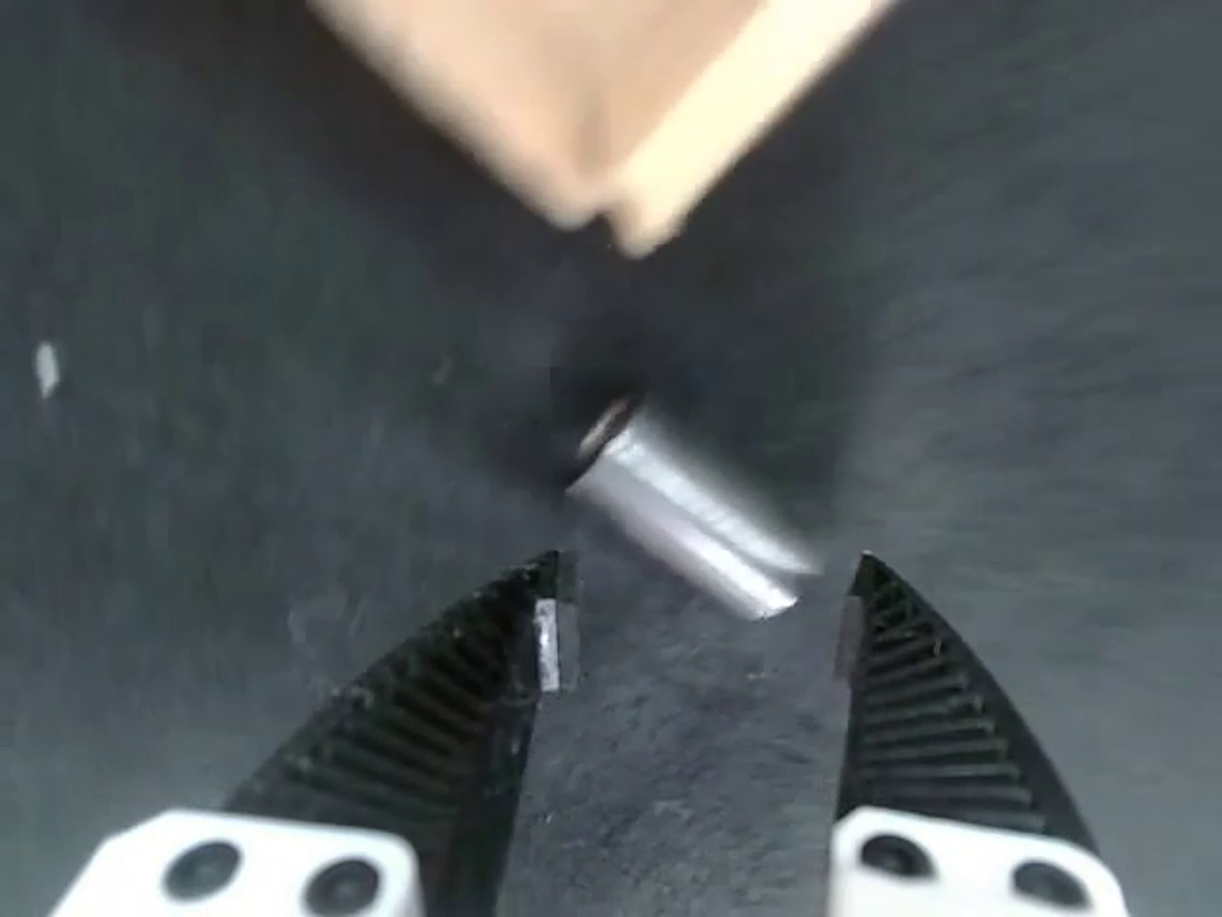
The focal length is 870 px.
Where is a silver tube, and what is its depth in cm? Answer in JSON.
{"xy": [680, 507], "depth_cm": 12.9}
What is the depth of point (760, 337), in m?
0.124
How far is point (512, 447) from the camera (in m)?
0.134
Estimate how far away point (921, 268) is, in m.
0.117
